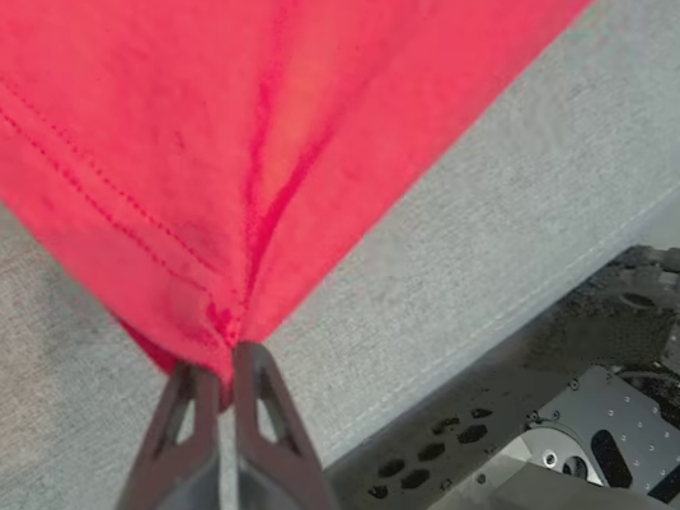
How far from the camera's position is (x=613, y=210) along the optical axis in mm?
258

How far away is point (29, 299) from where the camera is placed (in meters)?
0.16

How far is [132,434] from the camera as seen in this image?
0.567ft

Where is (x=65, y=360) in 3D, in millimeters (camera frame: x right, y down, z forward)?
(-76, 30, 165)

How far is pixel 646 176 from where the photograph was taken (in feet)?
0.87

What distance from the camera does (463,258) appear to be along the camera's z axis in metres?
0.23

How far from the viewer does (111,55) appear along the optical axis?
148 millimetres

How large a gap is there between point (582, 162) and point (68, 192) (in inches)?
7.45

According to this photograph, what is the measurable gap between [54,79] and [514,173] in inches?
6.27

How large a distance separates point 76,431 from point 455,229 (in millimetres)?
139

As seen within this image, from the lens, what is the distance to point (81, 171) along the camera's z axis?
0.14 m

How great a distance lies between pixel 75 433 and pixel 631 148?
0.746 ft

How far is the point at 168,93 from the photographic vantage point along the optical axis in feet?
0.49

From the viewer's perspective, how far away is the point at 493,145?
0.23 metres

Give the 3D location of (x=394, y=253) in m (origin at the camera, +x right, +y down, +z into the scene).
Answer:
(0.018, 0.000, 0.213)

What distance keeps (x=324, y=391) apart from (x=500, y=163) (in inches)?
4.01

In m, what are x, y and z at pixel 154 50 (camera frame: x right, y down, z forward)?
(-0.045, -0.050, 0.150)
